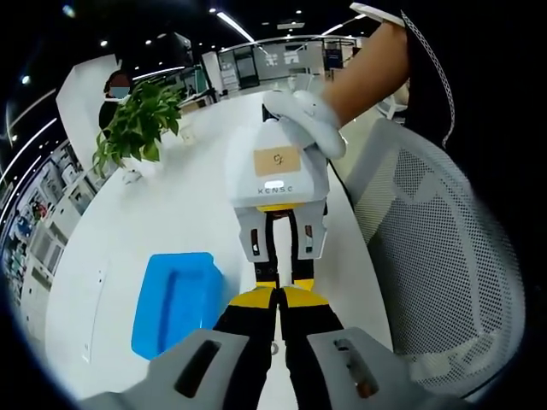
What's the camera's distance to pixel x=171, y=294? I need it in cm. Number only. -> 23.4
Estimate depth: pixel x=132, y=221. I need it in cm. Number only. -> 39.3
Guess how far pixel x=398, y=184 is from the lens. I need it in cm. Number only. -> 24.9
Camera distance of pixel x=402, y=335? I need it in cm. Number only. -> 16.1
